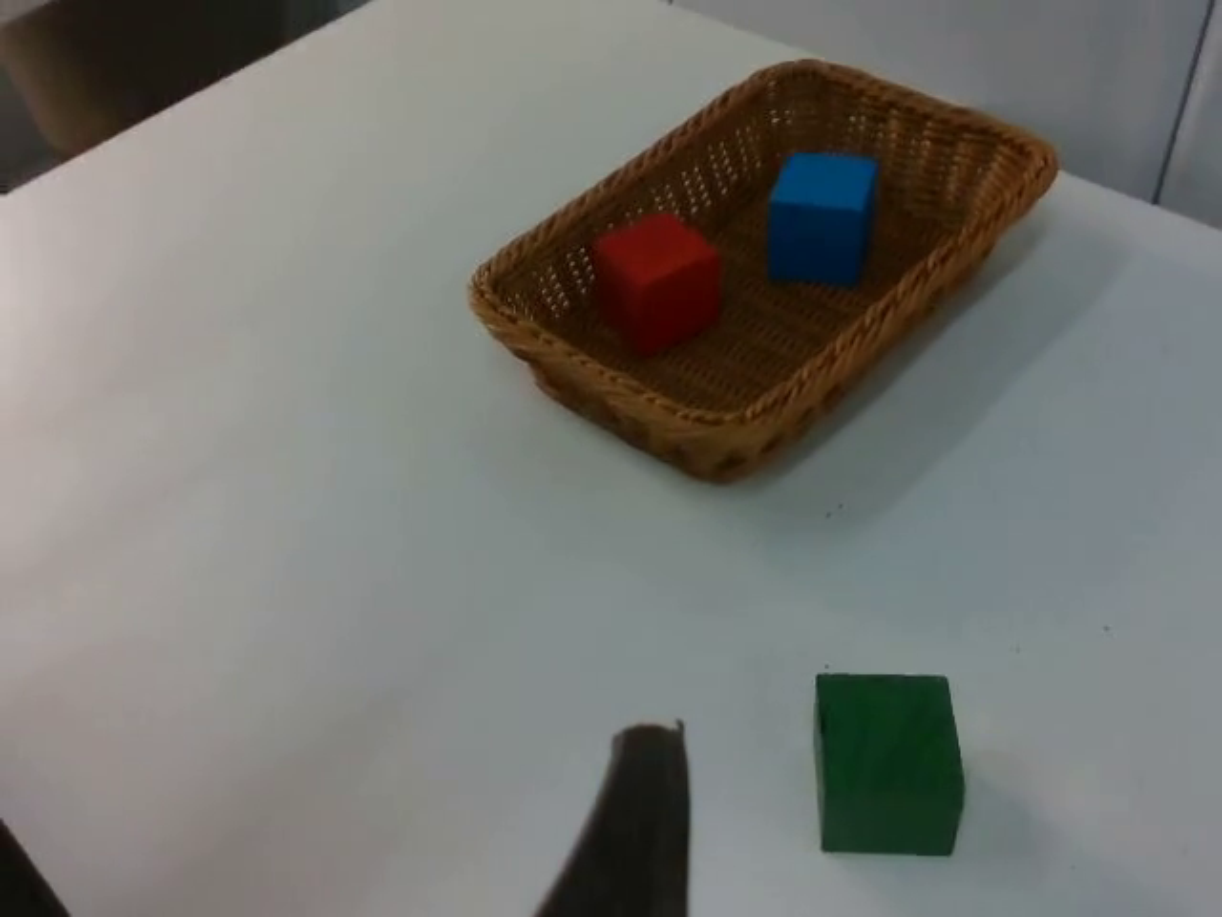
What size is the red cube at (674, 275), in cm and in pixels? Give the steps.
Actual size ≈ 7.2 cm
Edge pixels: (601, 305), (719, 258)
Apparent size = √((719 - 601)² + (305 - 258)²) = 127 px
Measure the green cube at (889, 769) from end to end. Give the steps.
Actual size ≈ 6.7 cm
Edge pixels: (889, 675), (889, 853)
Apparent size = 853 - 675 = 178 px
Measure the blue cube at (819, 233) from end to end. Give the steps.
Actual size ≈ 6.8 cm
Edge pixels: (815, 281), (826, 156)
Apparent size = √((826 - 815)² + (281 - 156)²) = 125 px
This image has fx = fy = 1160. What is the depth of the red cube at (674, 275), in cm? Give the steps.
Depth = focal length × actual size / apparent size = 1160 × 7.2 / 127 = 65.8 cm
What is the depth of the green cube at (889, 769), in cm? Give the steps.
Depth = focal length × actual size / apparent size = 1160 × 6.7 / 178 = 43.7 cm
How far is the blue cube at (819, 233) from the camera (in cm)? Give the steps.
Depth = focal length × actual size / apparent size = 1160 × 6.8 / 125 = 63.1 cm
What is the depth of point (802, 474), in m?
0.58
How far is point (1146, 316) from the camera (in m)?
0.63
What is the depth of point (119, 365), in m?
0.69
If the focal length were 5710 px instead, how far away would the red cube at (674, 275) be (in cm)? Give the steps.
Depth = focal length × actual size / apparent size = 5710 × 7.2 / 127 = 323.7 cm
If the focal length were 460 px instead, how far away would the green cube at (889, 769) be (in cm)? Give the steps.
Depth = focal length × actual size / apparent size = 460 × 6.7 / 178 = 17.3 cm
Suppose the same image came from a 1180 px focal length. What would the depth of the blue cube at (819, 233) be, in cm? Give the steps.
Depth = focal length × actual size / apparent size = 1180 × 6.8 / 125 = 64.2 cm
